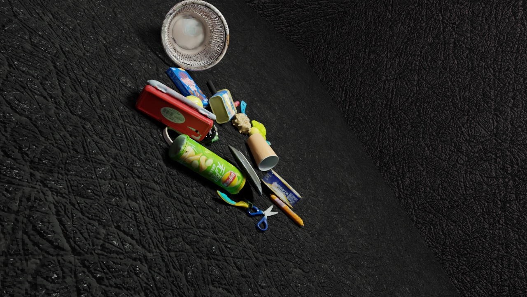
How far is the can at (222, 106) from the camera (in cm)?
129.6
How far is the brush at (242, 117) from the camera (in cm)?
146.0
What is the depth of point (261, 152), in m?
1.287
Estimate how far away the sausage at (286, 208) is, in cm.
124.1
